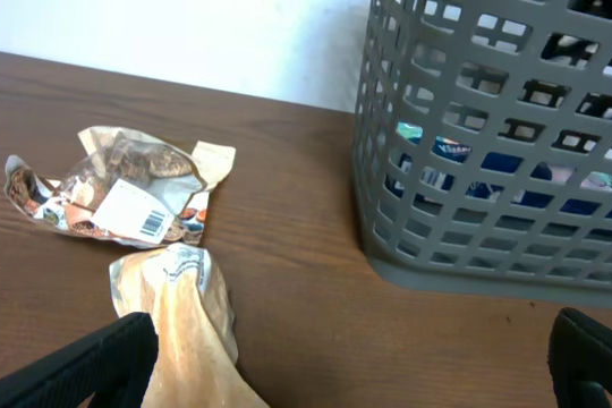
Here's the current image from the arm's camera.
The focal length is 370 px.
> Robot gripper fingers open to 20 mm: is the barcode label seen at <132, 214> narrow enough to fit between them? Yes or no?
no
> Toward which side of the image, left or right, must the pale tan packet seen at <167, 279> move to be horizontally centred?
right
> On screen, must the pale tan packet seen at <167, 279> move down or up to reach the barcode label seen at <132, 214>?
up
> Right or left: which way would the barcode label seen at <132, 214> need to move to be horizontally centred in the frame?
right
